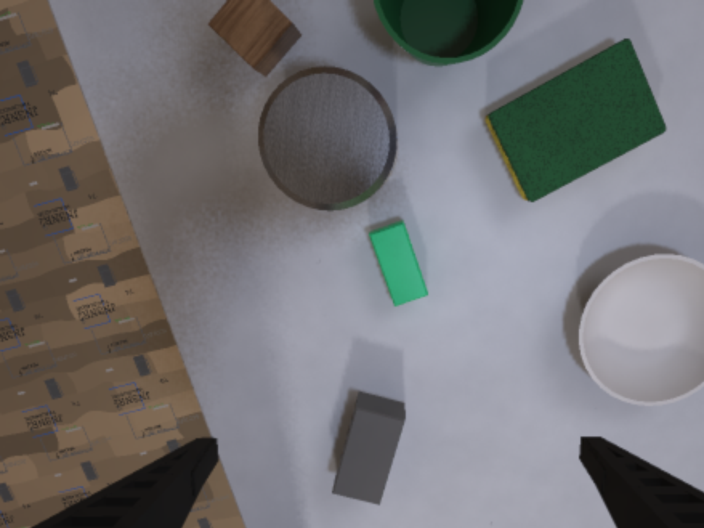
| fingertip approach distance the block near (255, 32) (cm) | 26.7 |
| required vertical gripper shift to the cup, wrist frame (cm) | 15.7 up |
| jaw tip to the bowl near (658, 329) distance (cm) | 36.2 |
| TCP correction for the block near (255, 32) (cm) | 8.8 left; 14.6 up |
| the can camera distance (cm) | 30.9 |
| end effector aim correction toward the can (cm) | 3.7 left; 8.0 up |
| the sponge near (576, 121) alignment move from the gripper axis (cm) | 11.7 right; 9.5 up |
